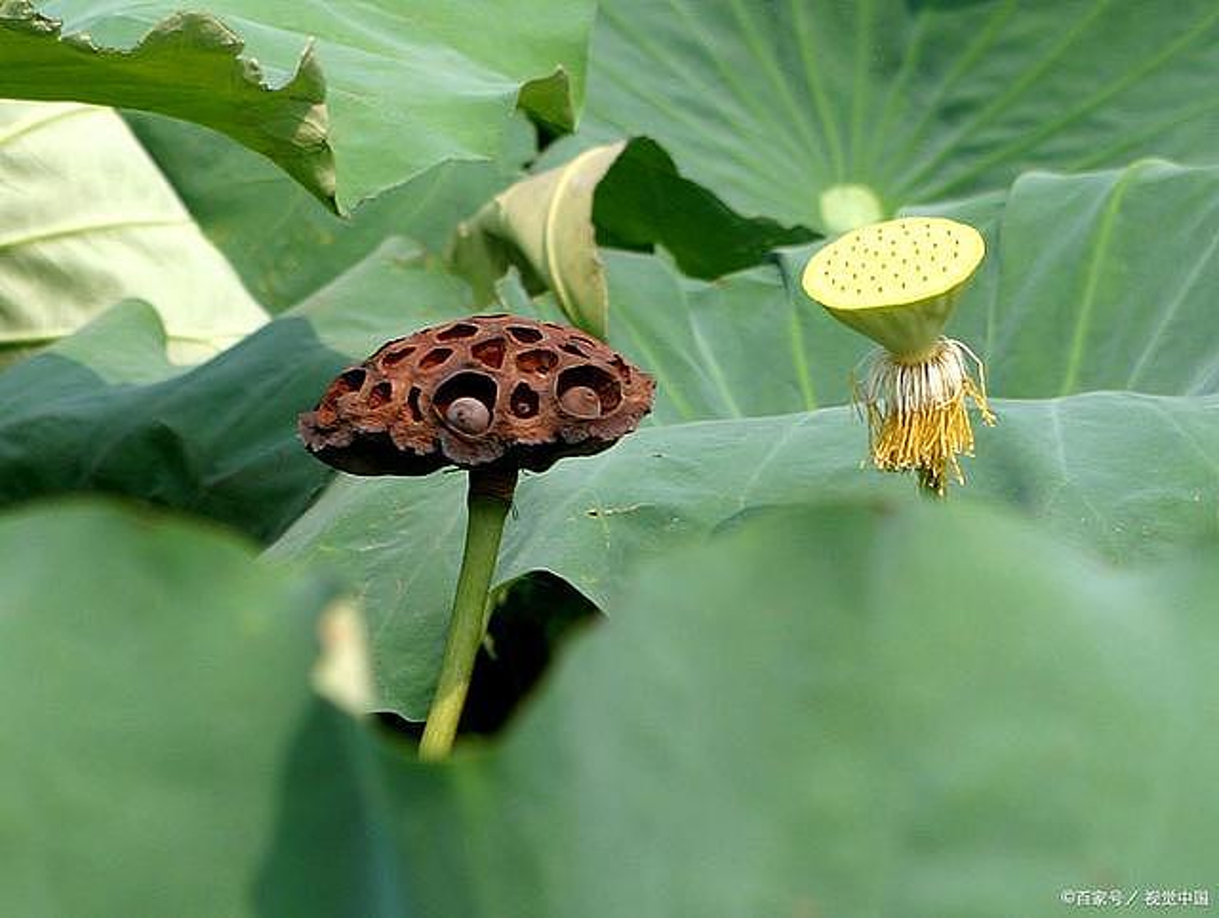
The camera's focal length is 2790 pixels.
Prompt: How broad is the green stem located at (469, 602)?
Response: 0.9 centimetres.

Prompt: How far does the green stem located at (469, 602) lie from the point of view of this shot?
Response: 83.0 centimetres.

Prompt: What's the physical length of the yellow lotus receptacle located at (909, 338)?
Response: 8.8 centimetres.

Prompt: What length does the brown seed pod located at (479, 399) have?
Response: 10.3 centimetres.

